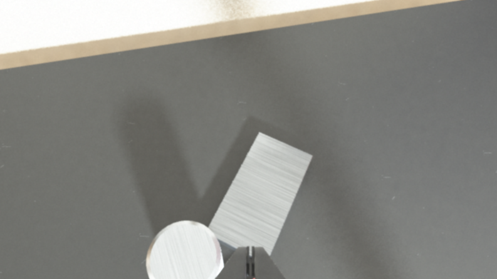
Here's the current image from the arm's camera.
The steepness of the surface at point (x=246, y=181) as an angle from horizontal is 0°.
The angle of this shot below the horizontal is 62°.
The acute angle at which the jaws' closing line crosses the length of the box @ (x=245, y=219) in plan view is 65°.
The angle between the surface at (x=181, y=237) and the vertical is 90°.
